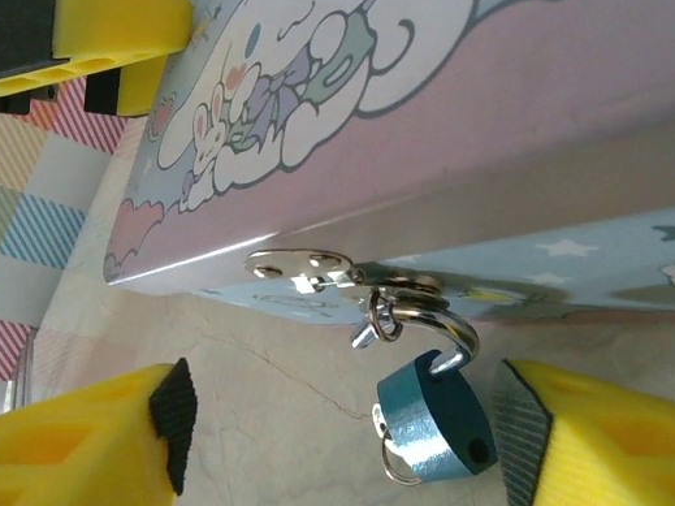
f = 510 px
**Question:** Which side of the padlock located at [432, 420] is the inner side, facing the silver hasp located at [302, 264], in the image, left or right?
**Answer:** left

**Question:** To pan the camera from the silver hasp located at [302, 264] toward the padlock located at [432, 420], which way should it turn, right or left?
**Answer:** right

